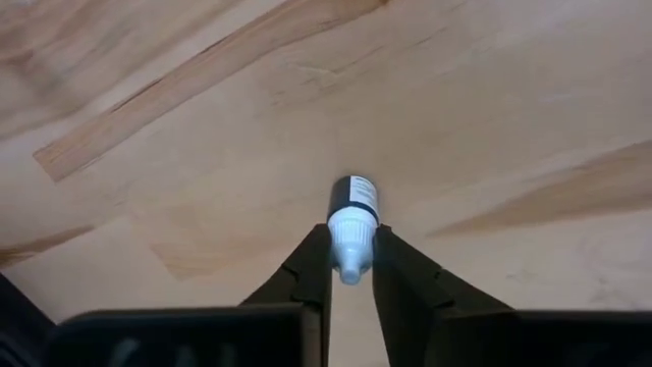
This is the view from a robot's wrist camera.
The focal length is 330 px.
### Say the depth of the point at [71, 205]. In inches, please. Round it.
6 in

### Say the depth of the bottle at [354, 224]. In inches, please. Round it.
4 in

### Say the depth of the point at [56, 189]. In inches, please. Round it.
6 in

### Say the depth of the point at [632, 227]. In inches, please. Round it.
5 in

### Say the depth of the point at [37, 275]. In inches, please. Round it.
7 in

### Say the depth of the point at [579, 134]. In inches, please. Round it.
5 in

